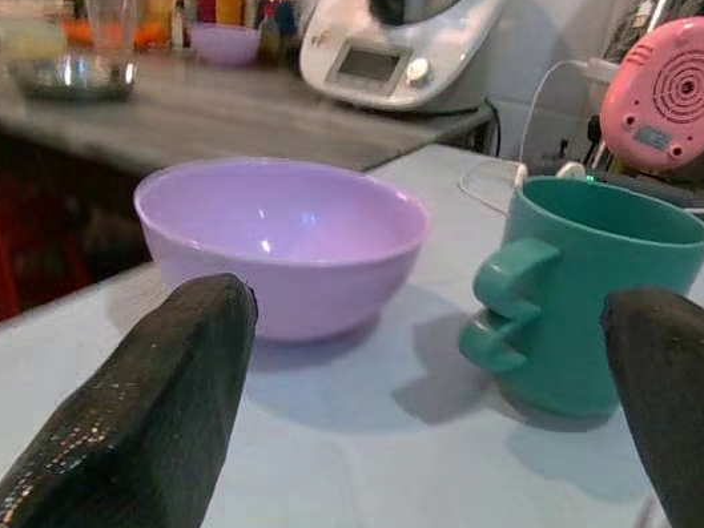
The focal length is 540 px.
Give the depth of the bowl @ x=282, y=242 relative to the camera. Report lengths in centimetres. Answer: 32.4 centimetres
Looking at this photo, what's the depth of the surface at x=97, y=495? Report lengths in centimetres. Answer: 5.7 centimetres
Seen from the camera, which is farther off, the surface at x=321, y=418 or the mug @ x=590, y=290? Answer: the surface at x=321, y=418
